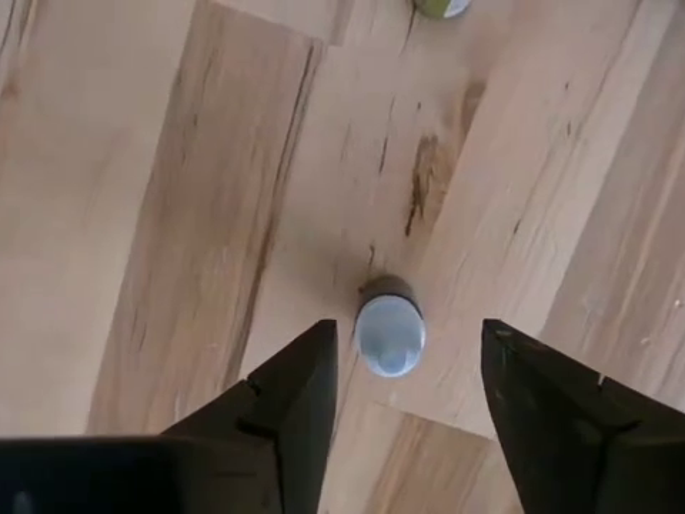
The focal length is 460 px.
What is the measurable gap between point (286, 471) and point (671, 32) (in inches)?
6.08

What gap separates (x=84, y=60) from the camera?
0.459ft

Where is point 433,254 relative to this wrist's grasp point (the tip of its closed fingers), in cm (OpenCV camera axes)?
(1.2, -1.9, 3.4)

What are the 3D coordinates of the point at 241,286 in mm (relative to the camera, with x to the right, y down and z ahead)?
(-32, 9, 148)

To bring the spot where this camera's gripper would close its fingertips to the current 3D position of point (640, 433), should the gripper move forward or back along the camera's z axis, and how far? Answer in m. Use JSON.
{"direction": "back", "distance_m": 0.054}

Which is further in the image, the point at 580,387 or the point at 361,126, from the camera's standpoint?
the point at 361,126

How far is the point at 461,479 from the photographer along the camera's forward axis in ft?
0.506

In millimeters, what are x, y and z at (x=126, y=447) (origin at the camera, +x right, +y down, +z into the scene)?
(-16, 15, 36)

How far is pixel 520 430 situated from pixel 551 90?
100 mm

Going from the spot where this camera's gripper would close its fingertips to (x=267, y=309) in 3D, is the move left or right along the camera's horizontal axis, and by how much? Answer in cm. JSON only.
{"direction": "left", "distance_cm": 4.0}

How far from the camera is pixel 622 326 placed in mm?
142

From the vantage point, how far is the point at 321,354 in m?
0.086

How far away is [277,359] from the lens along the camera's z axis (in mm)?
83

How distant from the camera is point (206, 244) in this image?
0.147 metres

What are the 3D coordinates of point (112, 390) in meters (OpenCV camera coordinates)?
(-0.076, 0.044, 0.157)

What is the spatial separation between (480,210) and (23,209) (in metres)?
0.142

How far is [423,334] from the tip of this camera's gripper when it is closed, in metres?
0.008

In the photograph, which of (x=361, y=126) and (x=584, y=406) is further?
(x=361, y=126)

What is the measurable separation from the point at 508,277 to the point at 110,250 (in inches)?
4.95

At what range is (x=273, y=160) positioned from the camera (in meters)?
0.141

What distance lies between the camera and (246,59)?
13.7 cm

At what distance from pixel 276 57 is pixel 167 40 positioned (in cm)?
3.2

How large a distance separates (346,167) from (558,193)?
2.57 inches

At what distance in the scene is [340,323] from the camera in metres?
0.148

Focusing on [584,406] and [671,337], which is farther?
[671,337]
